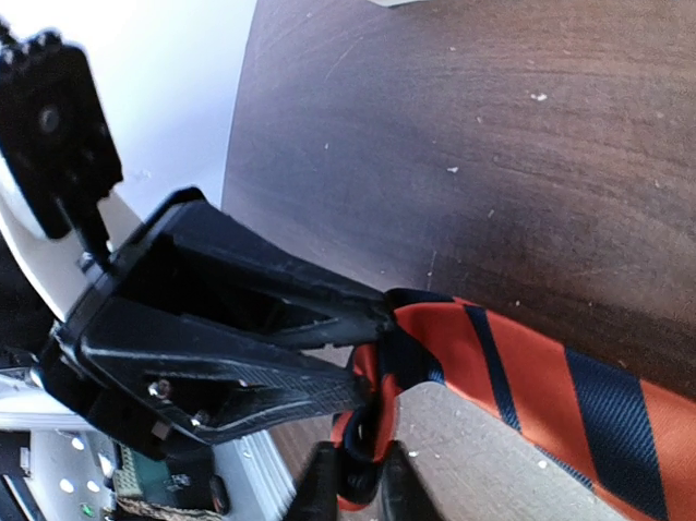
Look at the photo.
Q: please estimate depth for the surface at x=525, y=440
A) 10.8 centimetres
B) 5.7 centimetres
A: A
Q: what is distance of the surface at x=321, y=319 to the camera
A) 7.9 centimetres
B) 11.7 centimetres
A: B
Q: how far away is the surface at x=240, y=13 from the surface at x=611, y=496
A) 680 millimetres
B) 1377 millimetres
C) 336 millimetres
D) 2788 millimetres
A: A
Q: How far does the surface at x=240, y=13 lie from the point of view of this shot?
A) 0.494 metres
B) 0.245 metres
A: A
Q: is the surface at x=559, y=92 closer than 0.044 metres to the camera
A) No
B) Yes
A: A
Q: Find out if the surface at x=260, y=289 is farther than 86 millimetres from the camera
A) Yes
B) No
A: A
